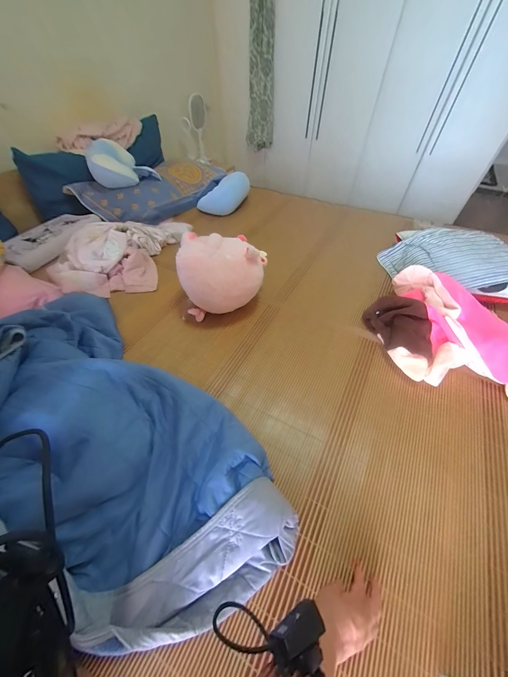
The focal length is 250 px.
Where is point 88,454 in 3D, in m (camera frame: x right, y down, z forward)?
(-0.324, 0.226, 0.480)

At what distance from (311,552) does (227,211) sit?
141.1cm

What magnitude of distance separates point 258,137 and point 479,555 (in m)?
2.63

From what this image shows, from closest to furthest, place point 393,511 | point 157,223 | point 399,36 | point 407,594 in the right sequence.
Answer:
point 407,594 < point 393,511 < point 157,223 < point 399,36

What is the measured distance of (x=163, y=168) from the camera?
134.4 centimetres

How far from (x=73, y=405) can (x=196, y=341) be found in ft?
1.10

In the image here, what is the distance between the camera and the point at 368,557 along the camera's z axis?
0.44 m

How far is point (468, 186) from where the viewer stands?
171.6 centimetres

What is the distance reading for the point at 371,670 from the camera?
1.192 ft

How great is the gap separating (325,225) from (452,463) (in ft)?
3.25

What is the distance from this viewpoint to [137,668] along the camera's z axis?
0.37 metres

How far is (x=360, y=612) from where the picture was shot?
1.167ft

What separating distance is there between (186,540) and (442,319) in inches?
31.58

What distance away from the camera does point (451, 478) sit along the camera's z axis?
1.667ft

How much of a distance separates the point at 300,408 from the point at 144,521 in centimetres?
39.2

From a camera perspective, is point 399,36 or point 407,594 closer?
point 407,594

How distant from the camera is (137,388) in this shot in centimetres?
60.2

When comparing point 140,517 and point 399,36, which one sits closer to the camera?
point 140,517

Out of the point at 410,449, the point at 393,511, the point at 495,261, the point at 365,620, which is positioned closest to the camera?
the point at 365,620

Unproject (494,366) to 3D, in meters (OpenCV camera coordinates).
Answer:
(0.590, 0.069, 0.601)

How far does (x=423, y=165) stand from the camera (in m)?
1.77

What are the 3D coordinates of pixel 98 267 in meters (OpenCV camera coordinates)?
(-0.560, -0.255, 0.886)

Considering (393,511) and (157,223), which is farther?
(157,223)
